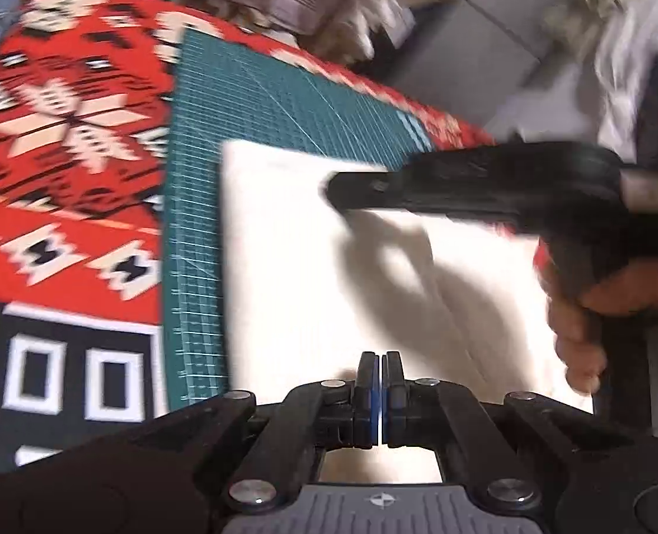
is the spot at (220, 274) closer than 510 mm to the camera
yes
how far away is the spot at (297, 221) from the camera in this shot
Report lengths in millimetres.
The camera is 228 mm from the spot at (297, 221).
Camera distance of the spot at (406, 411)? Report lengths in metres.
Its depth is about 0.105 m.
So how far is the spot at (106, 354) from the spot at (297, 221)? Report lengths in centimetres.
About 11.7 cm, straight-line.
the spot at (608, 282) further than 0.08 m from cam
yes
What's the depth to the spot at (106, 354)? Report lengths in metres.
The spot at (106, 354) sits about 0.160 m away.
